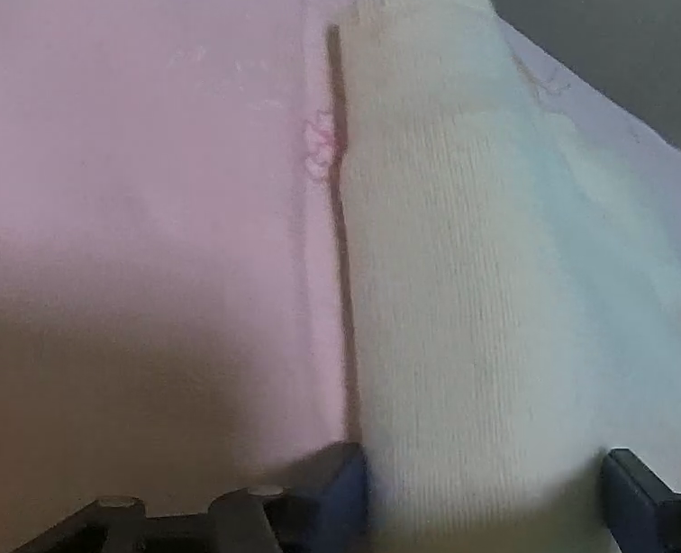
**Question:** The pale knit garment at x=467, y=255 is how far from the camera? No need to be exact.
**Answer:** I'd estimate 6 in.

**Question:** Guess how far the spot at pixel x=267, y=152 is from the lens. No need to be exact.
**Answer:** About 7 in.

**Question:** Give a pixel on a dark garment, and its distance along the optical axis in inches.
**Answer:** I'd need a view that shows the dark garment, and this one doesn't.

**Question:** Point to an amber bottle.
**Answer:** I'd need a view that shows the amber bottle, and this one doesn't.

**Question:** Of the two, the pink bedsheet at x=33, y=111 and the spot at pixel x=292, y=504, which is closest to the camera?
**Answer:** The spot at pixel x=292, y=504, it seems.

